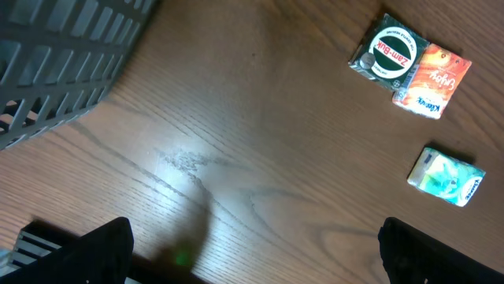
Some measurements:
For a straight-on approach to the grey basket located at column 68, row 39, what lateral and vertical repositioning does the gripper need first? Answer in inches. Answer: Adjust 4.8 inches left and 2.4 inches up.
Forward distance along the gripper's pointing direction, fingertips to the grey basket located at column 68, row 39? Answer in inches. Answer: 4.2 inches in the pointing direction.
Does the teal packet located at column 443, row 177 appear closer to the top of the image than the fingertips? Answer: Yes.
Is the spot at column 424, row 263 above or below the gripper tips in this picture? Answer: The spot at column 424, row 263 appears below the gripper tips in the picture.
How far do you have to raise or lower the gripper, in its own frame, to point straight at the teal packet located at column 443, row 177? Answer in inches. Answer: The up/down move of the end effector in its own frame that lines it up with the teal packet located at column 443, row 177 is 4.2 inches down.
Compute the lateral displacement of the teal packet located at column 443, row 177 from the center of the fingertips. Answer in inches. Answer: Roughly 9.4 inches right for the teal packet located at column 443, row 177.
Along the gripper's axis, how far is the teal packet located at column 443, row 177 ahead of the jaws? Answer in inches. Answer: The teal packet located at column 443, row 177 is 7.7 inches ahead.
